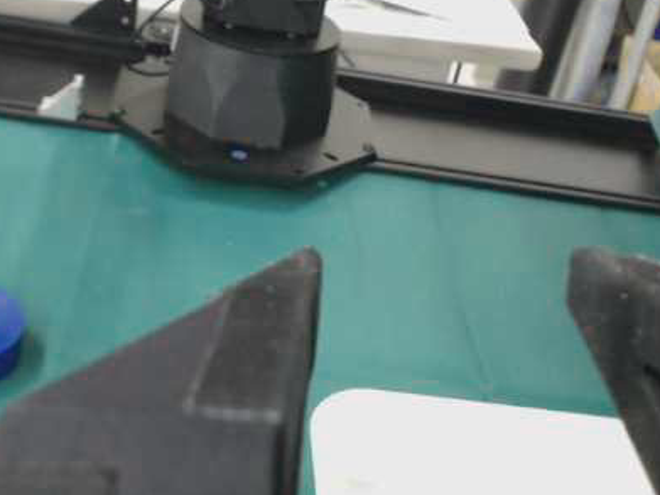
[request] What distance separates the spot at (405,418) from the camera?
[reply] Around 21.4 inches
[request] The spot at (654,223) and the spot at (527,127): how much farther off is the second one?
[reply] Around 5.3 inches
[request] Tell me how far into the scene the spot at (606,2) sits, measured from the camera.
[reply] Around 106.5 inches
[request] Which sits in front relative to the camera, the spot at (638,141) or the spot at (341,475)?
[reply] The spot at (341,475)
